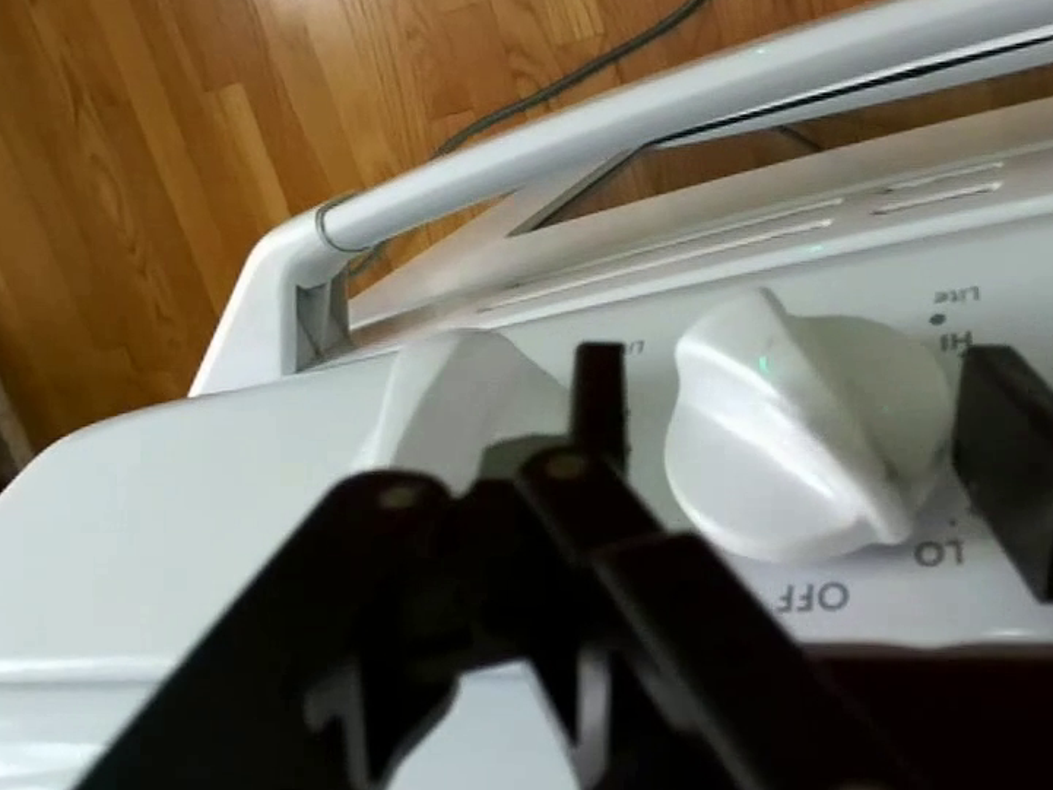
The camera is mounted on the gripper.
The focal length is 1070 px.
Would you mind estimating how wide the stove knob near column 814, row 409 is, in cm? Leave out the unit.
4.6
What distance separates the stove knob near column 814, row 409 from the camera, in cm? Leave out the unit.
17.1
